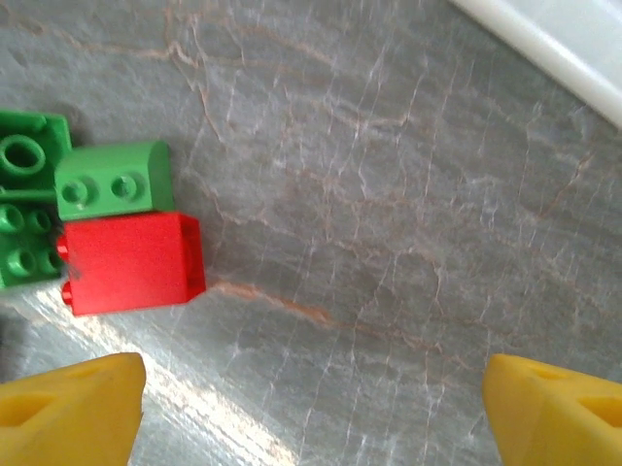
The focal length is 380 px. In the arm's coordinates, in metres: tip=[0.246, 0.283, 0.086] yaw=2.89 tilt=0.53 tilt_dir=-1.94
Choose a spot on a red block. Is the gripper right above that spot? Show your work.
Red block: at (132, 261)
Where the gripper would land: (305, 322)
Offset right in the picture ~ -0.060 m
Offset up in the picture ~ 0.027 m
Picture right, in the arm's axes = (cos(yaw), sin(yaw)) = (cos(2.89), sin(2.89)) = (-0.969, 0.249)
Picture up, in the arm's axes = (-sin(yaw), cos(yaw)) = (-0.249, -0.969)
Move = offset right * picture right + offset up * picture up = -0.060 * (-0.969, 0.249) + 0.027 * (-0.249, -0.969) = (0.051, -0.041) m
New position = tip + move = (0.246, 0.283) + (0.051, -0.041) = (0.297, 0.242) m
Distance to move = sqrt(0.051**2 + (-0.041)**2) = 0.065 m
Lined up (within 0.02 m)? 0.065 >= 0.02, so no
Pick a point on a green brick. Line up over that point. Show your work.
Green brick: at (102, 180)
Where the gripper would land: (305, 322)
Offset right in the picture ~ -0.071 m
Offset up in the picture ~ 0.055 m
Picture right, in the arm's axes = (cos(yaw), sin(yaw)) = (cos(2.89), sin(2.89)) = (-0.969, 0.249)
Picture up, in the arm's axes = (-sin(yaw), cos(yaw)) = (-0.249, -0.969)
Move = offset right * picture right + offset up * picture up = -0.071 * (-0.969, 0.249) + 0.055 * (-0.249, -0.969) = (0.055, -0.071) m
New position = tip + move = (0.246, 0.283) + (0.055, -0.071) = (0.301, 0.212) m
Distance to move = sqrt(0.055**2 + (-0.071)**2) = 0.090 m
Already lined up (within 0.02 m)? 0.090 >= 0.02, so no
